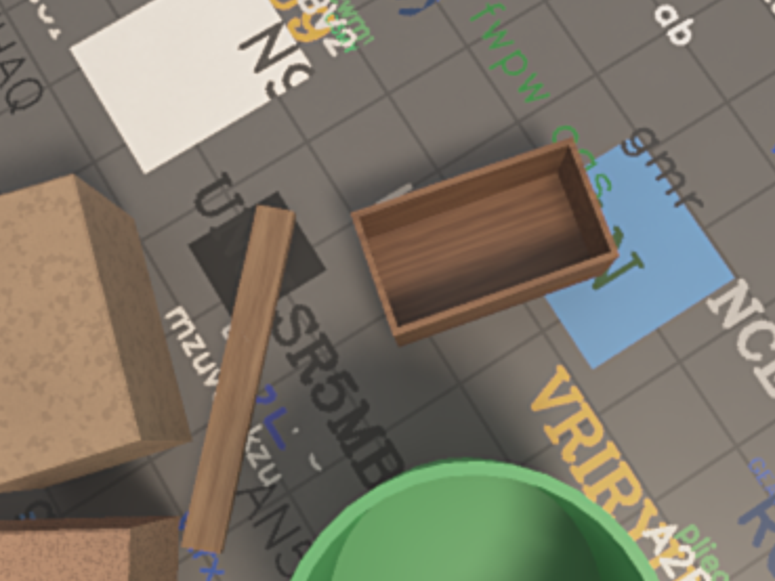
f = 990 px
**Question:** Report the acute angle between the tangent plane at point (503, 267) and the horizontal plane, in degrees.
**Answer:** approximately 0°

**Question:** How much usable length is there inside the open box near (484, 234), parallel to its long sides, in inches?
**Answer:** approximately 3 inches

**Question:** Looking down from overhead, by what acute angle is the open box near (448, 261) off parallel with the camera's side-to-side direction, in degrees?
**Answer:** approximately 19°

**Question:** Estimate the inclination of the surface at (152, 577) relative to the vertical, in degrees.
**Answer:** approximately 0°

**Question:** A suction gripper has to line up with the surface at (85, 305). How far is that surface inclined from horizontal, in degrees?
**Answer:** approximately 0°

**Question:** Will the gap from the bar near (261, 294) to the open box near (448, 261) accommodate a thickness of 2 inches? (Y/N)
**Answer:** N

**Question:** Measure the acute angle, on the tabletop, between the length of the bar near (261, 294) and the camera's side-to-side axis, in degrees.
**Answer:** approximately 79°

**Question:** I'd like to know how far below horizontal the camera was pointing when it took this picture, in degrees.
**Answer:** approximately 80°

